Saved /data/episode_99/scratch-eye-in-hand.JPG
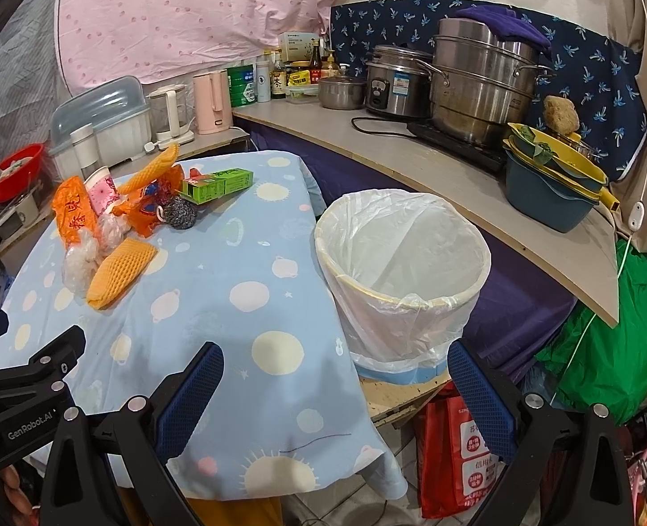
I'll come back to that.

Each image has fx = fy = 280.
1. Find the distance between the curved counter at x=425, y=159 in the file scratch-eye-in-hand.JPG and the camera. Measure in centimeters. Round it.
56 centimetres
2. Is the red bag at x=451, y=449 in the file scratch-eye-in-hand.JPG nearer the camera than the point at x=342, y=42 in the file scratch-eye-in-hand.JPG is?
yes
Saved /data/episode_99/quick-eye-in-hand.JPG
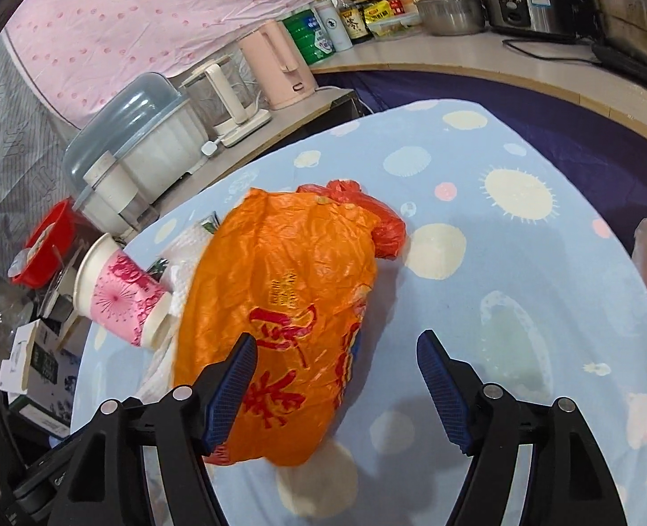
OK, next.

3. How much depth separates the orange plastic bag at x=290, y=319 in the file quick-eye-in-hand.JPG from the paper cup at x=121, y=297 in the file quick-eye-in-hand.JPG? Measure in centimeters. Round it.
5 centimetres
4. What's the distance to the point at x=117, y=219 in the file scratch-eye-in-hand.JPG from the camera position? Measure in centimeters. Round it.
36 centimetres
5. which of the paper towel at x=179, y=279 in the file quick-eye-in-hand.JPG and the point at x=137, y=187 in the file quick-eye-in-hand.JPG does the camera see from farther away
the point at x=137, y=187 in the file quick-eye-in-hand.JPG
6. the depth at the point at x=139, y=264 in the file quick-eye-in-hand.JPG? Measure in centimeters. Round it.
37 centimetres
